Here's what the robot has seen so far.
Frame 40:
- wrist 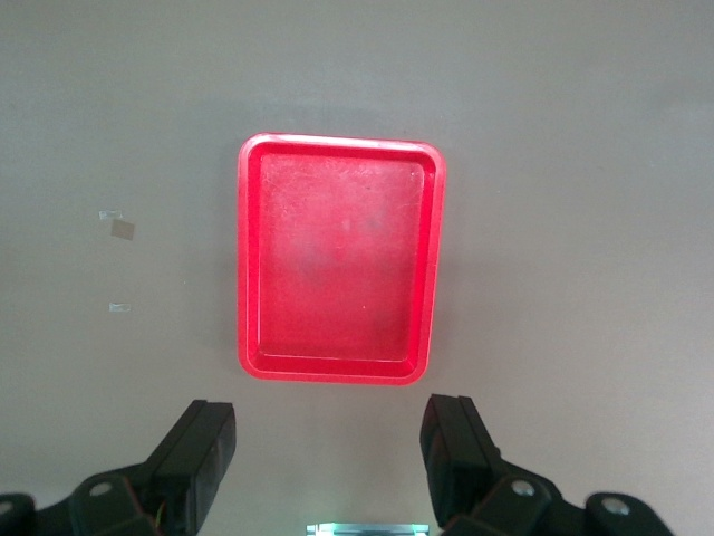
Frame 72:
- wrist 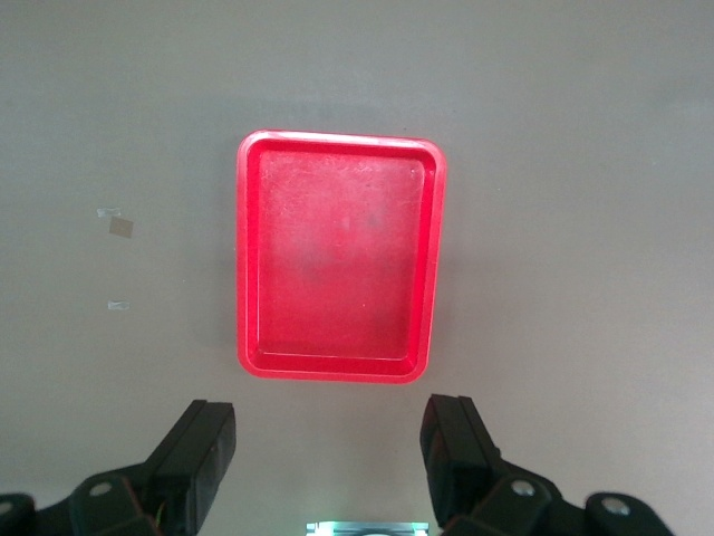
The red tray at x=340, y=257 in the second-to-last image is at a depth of 59.8 centimeters.
